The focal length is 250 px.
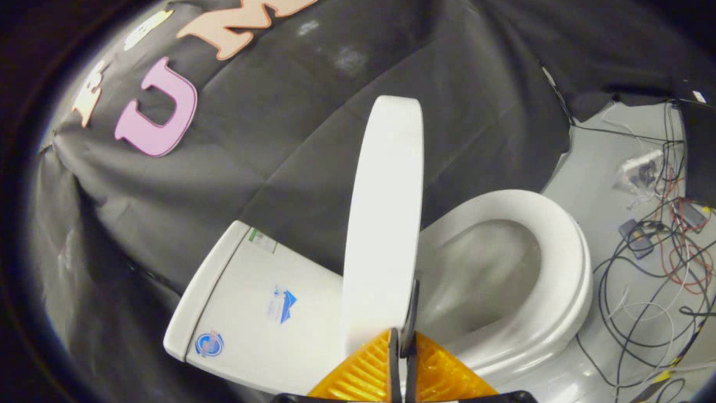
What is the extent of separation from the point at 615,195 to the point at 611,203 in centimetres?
4.0

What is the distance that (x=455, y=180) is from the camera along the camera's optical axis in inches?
28.41

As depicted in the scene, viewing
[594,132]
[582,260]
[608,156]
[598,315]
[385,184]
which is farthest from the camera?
[594,132]

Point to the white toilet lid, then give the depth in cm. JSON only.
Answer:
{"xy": [384, 209], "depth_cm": 12.5}

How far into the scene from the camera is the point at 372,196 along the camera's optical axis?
0.127 meters

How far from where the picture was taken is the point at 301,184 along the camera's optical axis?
0.657 meters

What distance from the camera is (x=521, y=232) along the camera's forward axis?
0.327m

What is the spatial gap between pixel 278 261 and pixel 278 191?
245 mm

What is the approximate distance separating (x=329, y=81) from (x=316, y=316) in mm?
632

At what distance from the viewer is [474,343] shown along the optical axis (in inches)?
9.36

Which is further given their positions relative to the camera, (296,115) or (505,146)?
(505,146)

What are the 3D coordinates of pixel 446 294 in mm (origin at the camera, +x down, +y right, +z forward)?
(210, 171, 446)

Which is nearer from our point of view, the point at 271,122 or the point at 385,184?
the point at 385,184

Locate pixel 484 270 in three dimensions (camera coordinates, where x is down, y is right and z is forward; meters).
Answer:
(0.144, 0.235, 0.414)

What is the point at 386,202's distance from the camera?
12.6 centimetres

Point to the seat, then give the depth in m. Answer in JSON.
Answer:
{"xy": [566, 256], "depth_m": 0.208}

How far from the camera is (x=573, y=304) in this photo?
0.171m

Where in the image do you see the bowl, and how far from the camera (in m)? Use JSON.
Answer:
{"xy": [492, 279], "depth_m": 0.407}

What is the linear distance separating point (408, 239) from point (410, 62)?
0.709 metres

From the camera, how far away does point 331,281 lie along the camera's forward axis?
1.713 feet

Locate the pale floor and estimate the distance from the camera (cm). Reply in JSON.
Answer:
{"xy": [593, 178], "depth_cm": 55.6}

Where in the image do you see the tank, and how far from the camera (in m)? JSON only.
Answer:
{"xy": [252, 310], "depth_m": 0.359}
